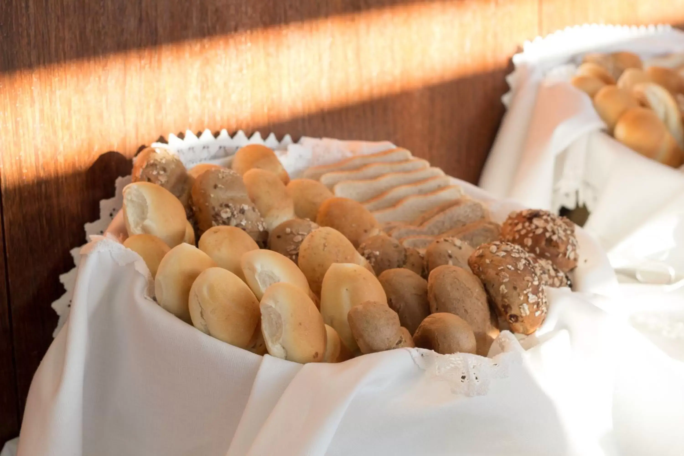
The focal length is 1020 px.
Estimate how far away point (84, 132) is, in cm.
121.7
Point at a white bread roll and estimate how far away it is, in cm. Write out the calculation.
Position in the image: (347, 296)
Edges: (340, 338), (356, 264)
Size in pixels = √((356 − 340)² + (338 − 264)²) = 76 px
Physical size ≈ 7.2 cm
Distance = focal length × physical size / size in pixels = 1020 × 7.2 / 76 = 96.6 cm
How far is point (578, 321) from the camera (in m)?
1.017
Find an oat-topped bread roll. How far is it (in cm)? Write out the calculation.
Position in the image: (511, 284)
Edges: (487, 244), (537, 328)
Size in pixels = √((537 − 487)² + (328 − 244)²) = 98 px
Physical size ≈ 9.9 cm
Distance = focal length × physical size / size in pixels = 1020 × 9.9 / 98 = 103.0 cm
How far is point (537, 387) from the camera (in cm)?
92.5
